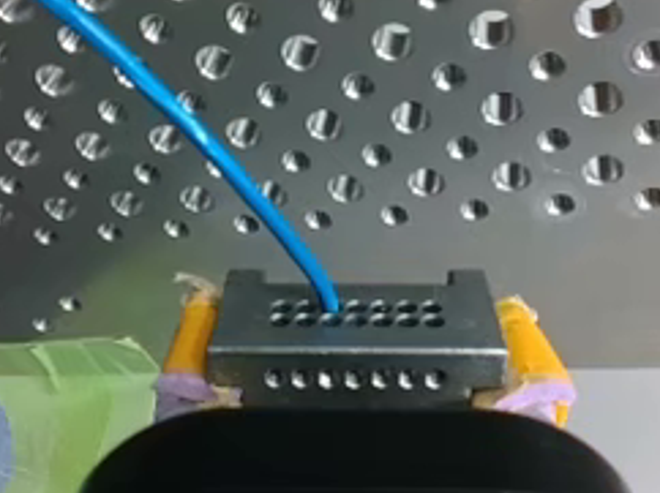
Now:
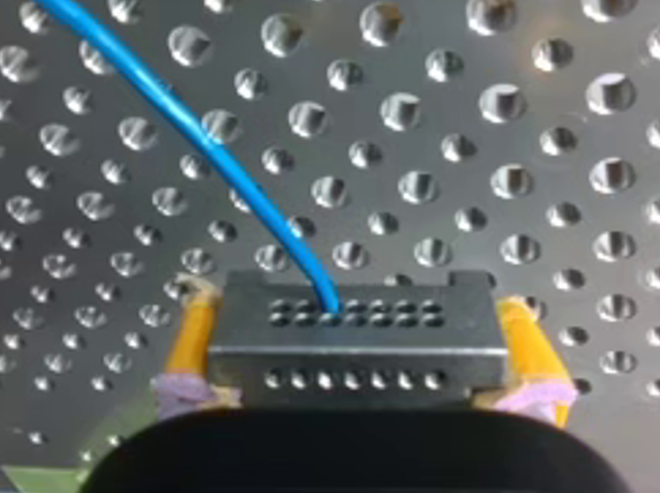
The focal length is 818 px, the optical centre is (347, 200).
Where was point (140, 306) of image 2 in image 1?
[78, 137]
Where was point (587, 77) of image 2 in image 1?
out of view
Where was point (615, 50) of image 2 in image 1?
out of view
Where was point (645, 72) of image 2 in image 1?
out of view
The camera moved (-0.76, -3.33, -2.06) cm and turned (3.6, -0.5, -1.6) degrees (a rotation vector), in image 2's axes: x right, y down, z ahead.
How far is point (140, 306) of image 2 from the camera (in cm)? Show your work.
In image 1: (78, 137)
Lens distortion: small
With the camera's turn undone = (78, 137) rotated by (-3.6, 0.5, 1.6) degrees = (88, 181)
Shift in y = 181 − 306 = -125 px
Pixels from centre = 181 − 200 = -19 px
Depth = (focal length × move down − pixels from centre × move ahead) / shift = (818 × (-3.33) − (-19) × (-2.06)) / (-125) = (-2723.94 − 39.14) / (-125) = -2763.08 / (-125) = 22.1 cm
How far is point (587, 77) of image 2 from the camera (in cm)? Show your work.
In image 1: out of view, so can't triangulate
Depth by eye ≈ 15.4 cm
